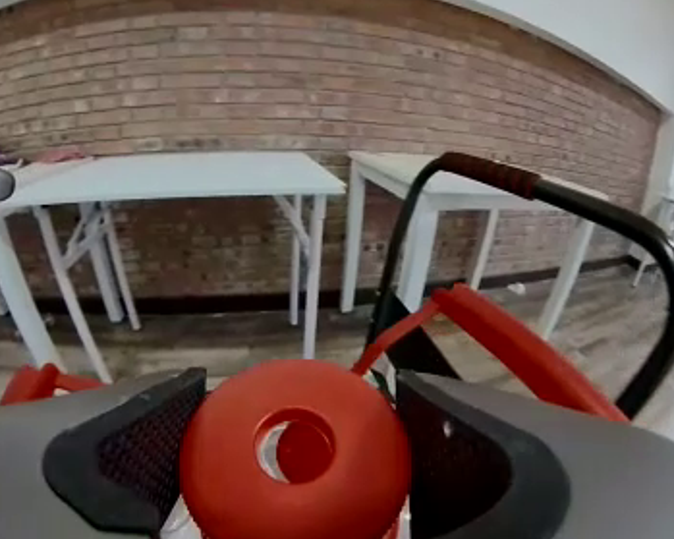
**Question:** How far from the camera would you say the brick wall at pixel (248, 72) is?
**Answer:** Roughly 0.88 m

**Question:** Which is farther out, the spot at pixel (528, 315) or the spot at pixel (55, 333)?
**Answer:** The spot at pixel (528, 315)

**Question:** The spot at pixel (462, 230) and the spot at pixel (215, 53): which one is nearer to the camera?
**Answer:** The spot at pixel (215, 53)

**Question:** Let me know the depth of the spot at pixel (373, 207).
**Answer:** Roughly 1.29 m

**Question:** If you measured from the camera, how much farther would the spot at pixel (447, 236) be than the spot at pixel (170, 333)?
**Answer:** Roughly 0.31 m

